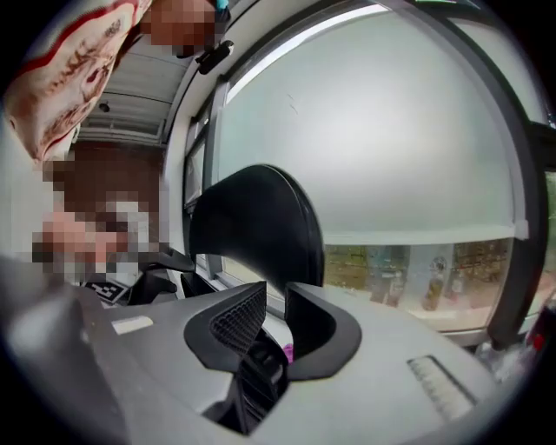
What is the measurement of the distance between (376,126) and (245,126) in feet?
2.56

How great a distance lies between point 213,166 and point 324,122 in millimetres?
924

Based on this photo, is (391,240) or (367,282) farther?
(367,282)

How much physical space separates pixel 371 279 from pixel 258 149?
0.83 m

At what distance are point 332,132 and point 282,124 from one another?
0.27 meters

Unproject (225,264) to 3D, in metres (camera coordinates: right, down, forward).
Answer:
(-0.427, 0.378, 1.046)

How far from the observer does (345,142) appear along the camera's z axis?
15.98 inches

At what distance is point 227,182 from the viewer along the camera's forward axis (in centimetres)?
24.4

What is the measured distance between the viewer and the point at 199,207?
33.6 centimetres

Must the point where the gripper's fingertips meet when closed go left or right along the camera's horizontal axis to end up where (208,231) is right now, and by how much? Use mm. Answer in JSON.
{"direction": "left", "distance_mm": 164}

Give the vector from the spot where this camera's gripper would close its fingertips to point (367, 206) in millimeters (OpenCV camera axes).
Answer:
(308, -98, 277)

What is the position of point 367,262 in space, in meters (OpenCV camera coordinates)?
(0.335, 0.156, 0.411)

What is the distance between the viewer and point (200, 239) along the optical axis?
0.34 meters

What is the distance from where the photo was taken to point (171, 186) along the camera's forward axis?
1.46 meters

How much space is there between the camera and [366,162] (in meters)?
0.37

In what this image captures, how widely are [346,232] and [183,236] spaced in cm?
191.0

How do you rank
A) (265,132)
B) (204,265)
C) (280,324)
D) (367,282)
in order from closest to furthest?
(367,282) < (280,324) < (265,132) < (204,265)

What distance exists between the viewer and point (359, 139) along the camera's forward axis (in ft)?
1.22

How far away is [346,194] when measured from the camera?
426mm

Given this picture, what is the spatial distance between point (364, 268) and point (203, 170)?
1232 mm

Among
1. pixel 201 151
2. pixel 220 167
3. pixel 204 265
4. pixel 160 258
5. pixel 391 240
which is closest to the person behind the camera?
pixel 160 258

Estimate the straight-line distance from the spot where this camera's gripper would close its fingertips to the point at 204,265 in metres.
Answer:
1.35

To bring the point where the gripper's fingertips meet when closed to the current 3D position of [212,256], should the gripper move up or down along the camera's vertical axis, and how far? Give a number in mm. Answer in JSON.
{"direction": "down", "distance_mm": 246}

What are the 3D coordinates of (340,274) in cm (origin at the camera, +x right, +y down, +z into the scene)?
(26.6, 22.1, 48.4)

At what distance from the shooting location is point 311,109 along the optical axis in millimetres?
470

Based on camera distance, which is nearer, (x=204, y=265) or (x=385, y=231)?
(x=385, y=231)

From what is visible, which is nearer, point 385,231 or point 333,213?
point 385,231
